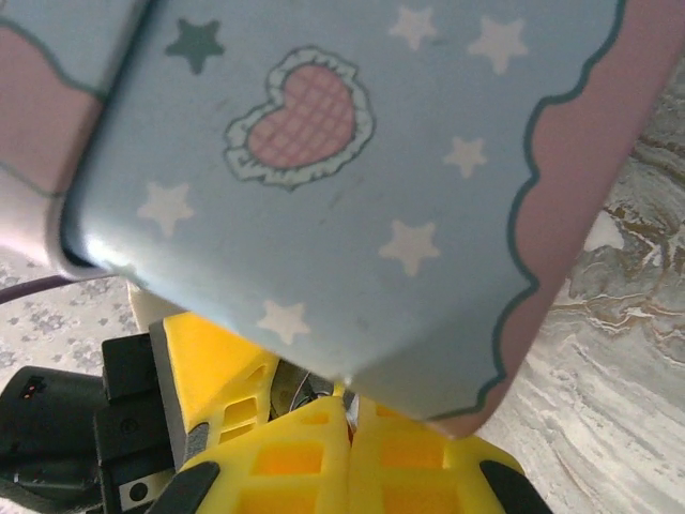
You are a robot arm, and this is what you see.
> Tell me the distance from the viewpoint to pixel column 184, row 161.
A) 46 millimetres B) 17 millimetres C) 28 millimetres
A) 46 millimetres
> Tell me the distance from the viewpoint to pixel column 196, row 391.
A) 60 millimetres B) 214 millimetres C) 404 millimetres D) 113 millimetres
D) 113 millimetres
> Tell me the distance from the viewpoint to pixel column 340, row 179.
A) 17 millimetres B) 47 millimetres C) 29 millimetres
B) 47 millimetres
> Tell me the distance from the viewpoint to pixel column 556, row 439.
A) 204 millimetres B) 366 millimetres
A) 204 millimetres
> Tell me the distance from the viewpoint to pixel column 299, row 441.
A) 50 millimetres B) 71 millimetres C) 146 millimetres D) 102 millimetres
B) 71 millimetres
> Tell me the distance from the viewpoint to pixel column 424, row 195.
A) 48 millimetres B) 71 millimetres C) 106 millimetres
A) 48 millimetres
